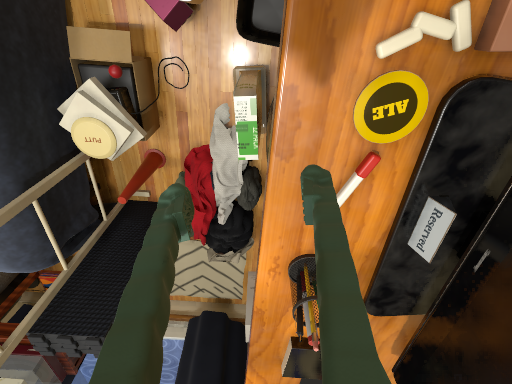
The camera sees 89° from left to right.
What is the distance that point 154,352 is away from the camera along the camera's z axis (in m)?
0.071

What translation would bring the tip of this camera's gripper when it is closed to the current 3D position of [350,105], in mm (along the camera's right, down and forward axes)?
(132, -115, 175)

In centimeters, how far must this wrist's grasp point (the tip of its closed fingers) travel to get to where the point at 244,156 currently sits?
80.5

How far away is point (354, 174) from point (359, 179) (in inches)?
0.41

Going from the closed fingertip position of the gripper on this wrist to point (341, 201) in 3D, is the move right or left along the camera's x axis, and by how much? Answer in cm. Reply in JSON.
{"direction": "right", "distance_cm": 14.1}

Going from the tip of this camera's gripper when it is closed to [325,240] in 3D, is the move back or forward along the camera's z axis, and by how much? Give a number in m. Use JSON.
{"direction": "back", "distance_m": 0.075}

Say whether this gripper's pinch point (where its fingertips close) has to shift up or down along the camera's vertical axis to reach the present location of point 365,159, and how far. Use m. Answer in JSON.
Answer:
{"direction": "up", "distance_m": 0.047}

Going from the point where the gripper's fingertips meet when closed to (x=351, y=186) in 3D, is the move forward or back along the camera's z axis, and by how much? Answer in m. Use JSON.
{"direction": "forward", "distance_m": 0.225}

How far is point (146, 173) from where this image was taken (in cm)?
130.0

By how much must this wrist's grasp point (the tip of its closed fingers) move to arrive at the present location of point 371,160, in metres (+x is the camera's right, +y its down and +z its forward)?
(0.170, -0.045, 0.199)

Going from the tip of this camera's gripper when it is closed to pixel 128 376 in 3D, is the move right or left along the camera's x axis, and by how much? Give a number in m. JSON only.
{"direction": "left", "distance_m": 0.023}

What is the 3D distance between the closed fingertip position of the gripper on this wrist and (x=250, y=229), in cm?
141.4

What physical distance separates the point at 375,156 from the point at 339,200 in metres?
0.085

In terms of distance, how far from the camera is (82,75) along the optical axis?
3.512 ft

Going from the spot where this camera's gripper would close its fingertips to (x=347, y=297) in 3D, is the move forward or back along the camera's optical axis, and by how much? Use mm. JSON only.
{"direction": "back", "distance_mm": 100}

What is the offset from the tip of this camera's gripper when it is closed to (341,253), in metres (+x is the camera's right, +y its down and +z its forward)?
(0.036, 0.021, -0.083)

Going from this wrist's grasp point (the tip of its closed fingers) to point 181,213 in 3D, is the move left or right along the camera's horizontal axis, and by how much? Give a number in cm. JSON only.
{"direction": "left", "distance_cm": 3.3}

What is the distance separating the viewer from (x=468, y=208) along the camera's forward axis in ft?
1.360

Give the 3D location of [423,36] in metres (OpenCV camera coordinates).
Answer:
(0.195, -0.181, 0.305)
